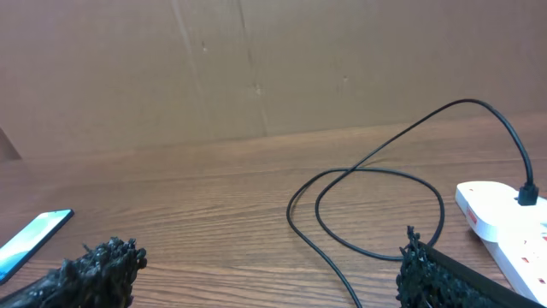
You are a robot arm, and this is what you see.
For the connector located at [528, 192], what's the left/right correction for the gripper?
Right: 10.0 in.
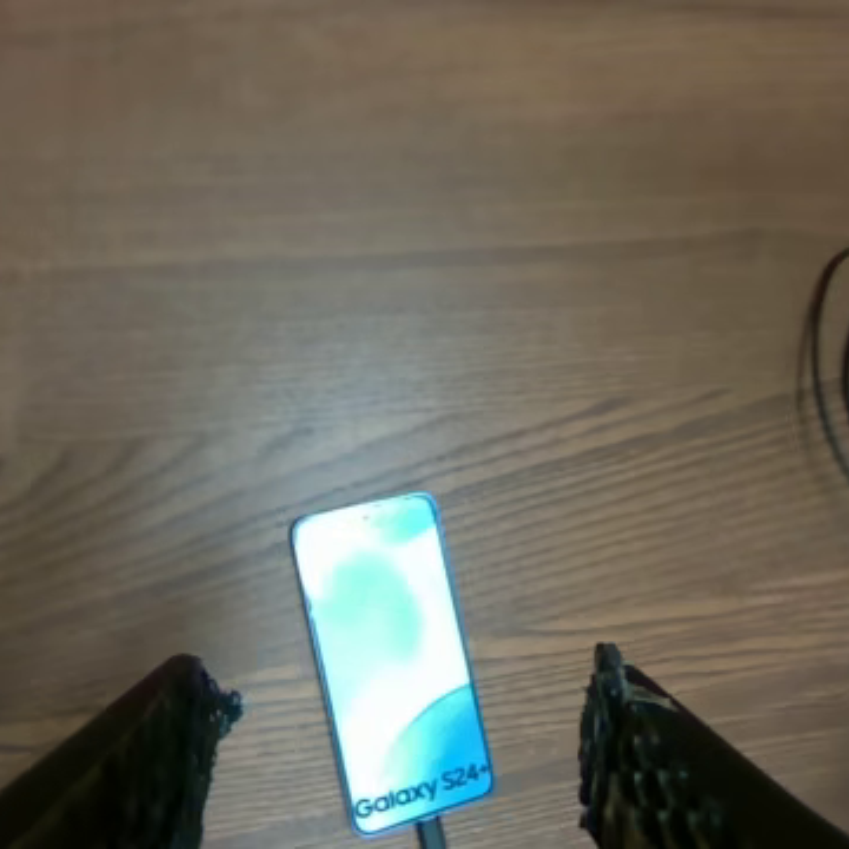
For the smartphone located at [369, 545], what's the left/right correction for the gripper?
Left: 0.8 in.
